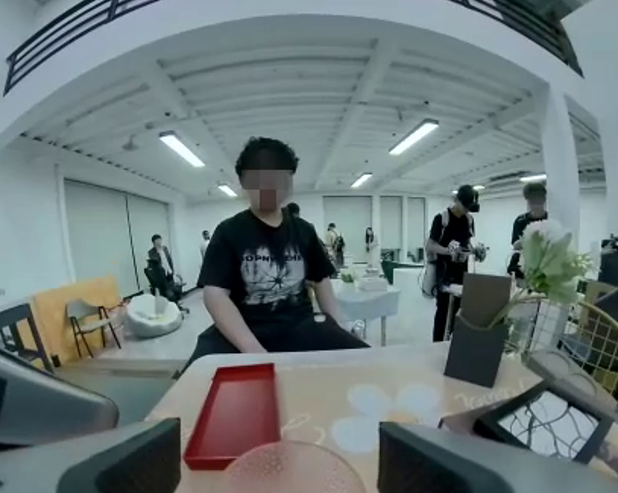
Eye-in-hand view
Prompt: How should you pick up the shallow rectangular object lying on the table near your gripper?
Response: Grip it by its raised rim and keep it level as you lift it.

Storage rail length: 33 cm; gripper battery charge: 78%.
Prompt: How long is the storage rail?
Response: The storage rail is 33 cm long.

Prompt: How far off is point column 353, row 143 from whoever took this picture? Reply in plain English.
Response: The distance from the camera to point column 353, row 143 is 3.89 m.

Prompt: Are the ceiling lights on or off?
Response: The ceiling lights are on.

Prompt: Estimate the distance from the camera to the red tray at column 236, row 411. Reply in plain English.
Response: The red tray at column 236, row 411 has a depth from the camera of 0.23 m.

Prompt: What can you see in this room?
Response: I can see a table with a tray and a flower arrangement on it, a seated person in a black T-shirt, other people in the background, chairs and ceiling lights.

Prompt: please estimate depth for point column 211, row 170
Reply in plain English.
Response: Point column 211, row 170 has a depth from the camera of 4.26 m.

